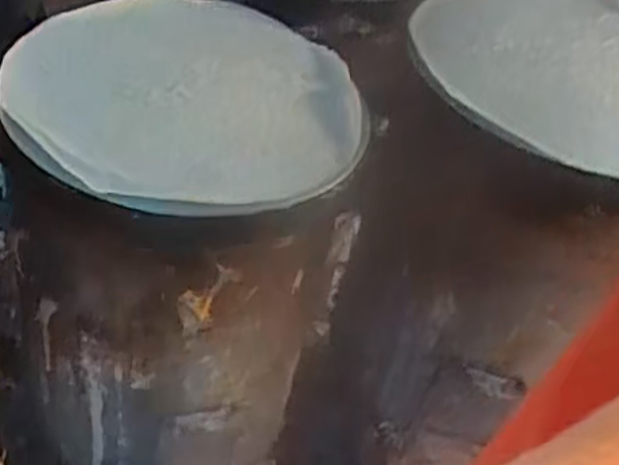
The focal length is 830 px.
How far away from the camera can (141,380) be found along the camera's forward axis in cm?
88.1

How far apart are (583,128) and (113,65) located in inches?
18.14

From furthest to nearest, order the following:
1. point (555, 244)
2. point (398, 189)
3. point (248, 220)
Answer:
point (398, 189) → point (555, 244) → point (248, 220)

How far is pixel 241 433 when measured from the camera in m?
0.98

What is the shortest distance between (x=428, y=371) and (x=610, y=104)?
1.248 feet

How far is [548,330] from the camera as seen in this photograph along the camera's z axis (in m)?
0.99

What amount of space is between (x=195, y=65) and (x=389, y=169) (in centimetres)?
28.2

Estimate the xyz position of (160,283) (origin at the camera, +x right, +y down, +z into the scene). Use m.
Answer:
(-0.143, 0.049, 0.782)

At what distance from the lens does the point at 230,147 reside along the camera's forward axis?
77.8 cm

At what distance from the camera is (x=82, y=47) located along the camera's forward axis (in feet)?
2.70

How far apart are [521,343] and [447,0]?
409mm

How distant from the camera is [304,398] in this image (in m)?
1.36

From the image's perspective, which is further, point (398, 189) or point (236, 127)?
point (398, 189)

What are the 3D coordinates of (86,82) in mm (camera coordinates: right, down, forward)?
(-214, -145, 776)

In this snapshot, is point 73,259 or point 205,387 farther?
point 205,387

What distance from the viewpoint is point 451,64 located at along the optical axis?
904 millimetres

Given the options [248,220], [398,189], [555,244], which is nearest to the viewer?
[248,220]

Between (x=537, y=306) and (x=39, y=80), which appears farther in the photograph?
(x=537, y=306)

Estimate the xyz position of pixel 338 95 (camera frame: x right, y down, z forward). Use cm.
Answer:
(2.8, -14.0, 86.0)

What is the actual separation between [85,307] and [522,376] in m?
0.52

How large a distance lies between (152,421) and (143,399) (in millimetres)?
39

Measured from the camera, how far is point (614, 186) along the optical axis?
0.83 m

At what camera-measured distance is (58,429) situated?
3.263 feet
